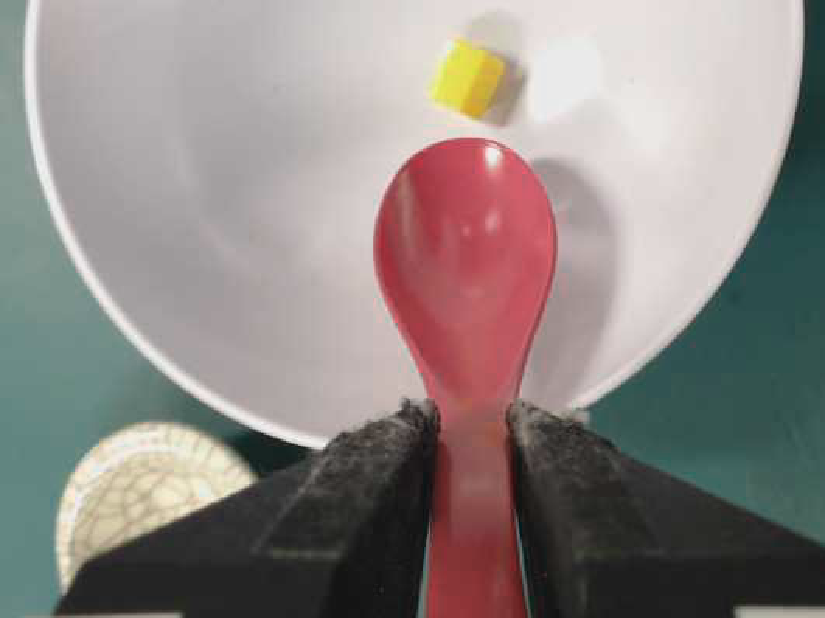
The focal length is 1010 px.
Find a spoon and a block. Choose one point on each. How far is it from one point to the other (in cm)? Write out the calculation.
Spoon: at (466, 280), depth ≈ 19.1 cm
Block: at (468, 78), depth ≈ 22.7 cm
Gap across the image ≈ 4.9 cm
Depth gap = 22.7 - 19.1 = 3.6 cm
Straight-line distance = √(gap across the image² + depth gap²) = √(4.9² + 3.6²) = 6.1 cm
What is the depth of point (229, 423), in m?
0.28
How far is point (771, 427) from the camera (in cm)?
24.9
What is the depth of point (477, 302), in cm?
18.8
